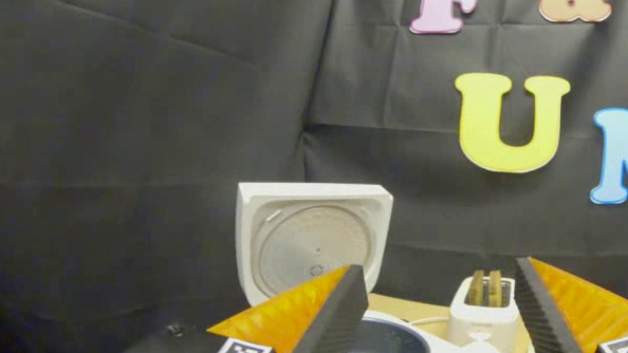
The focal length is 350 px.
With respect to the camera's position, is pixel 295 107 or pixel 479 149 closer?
pixel 479 149

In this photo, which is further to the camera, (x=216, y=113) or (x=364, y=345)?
(x=216, y=113)

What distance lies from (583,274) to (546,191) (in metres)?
0.32

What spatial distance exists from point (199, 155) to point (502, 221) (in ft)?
2.90

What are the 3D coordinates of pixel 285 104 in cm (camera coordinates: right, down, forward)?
(-10.4, -27.4, 114.6)

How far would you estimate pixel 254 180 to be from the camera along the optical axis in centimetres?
107.5

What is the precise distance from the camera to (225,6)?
893 millimetres

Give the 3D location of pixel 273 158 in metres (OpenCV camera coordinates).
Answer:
(-0.137, -0.065, 1.126)

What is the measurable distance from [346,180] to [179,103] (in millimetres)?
602

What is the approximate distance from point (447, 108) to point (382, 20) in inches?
19.36

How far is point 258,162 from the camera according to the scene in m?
1.08

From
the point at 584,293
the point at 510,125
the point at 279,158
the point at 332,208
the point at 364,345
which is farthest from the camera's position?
the point at 279,158

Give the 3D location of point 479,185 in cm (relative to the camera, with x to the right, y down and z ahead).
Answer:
(47.4, 4.0, 89.8)

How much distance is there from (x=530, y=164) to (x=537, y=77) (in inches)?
12.12

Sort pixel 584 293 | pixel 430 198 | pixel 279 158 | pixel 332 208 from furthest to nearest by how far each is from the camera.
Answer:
pixel 279 158 → pixel 430 198 → pixel 332 208 → pixel 584 293

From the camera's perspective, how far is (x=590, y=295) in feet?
0.28

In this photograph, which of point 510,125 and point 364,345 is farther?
point 510,125

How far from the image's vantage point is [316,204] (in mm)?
506

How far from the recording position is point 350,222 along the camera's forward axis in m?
0.56

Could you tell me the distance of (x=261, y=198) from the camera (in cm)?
46.3

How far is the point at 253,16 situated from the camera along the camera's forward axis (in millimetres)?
977

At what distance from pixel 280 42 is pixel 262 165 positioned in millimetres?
470

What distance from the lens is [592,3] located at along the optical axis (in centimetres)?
66.1
